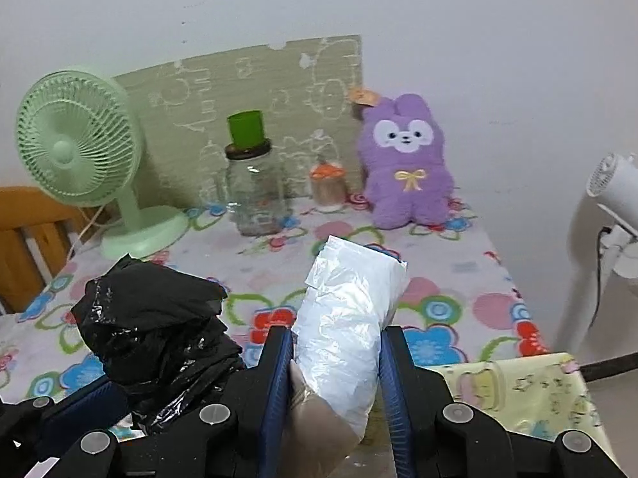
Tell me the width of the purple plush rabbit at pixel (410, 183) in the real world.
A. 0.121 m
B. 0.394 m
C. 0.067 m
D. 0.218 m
A. 0.121 m
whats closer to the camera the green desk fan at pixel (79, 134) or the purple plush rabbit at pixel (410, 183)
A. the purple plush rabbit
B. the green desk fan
B. the green desk fan
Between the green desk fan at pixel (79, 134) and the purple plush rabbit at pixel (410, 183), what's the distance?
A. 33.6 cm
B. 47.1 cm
B. 47.1 cm
